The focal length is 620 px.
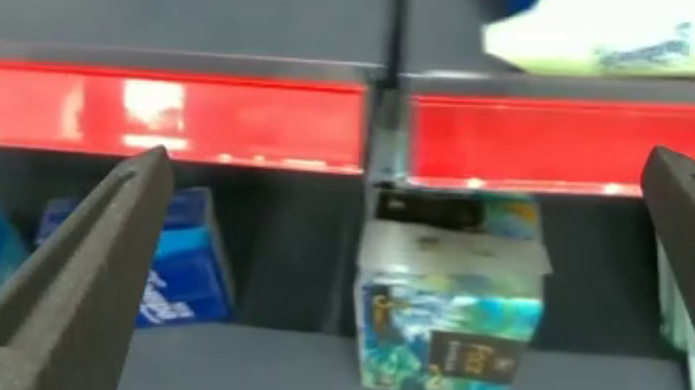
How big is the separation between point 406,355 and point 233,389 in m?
0.185

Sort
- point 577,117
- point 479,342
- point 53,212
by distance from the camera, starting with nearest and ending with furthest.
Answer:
point 577,117
point 479,342
point 53,212

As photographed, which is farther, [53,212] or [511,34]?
[53,212]

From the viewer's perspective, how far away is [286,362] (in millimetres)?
619

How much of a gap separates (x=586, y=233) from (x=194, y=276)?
430 mm

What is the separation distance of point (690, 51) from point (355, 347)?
0.460m

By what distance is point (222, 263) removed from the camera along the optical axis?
2.021 ft

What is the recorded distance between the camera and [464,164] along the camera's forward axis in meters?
0.265

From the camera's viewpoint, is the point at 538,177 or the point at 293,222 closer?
the point at 538,177

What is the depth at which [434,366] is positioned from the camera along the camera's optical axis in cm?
53.3

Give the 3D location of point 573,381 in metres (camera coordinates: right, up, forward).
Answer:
(0.217, -0.179, 0.593)

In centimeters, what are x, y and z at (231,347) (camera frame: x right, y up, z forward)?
(-11.5, -15.4, 63.1)

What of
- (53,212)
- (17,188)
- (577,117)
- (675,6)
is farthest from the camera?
(17,188)

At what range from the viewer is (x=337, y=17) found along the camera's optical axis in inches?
11.31

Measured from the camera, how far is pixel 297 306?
2.154ft

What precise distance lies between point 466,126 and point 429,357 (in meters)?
0.306

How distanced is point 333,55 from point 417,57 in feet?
0.119

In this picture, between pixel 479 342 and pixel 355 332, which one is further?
pixel 355 332

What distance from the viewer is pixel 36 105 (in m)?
0.278

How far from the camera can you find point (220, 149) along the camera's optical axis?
275mm

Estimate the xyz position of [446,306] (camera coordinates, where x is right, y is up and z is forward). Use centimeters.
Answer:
(7.2, -8.2, 45.3)

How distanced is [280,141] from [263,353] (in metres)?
0.402

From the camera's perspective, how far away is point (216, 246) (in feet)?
1.889
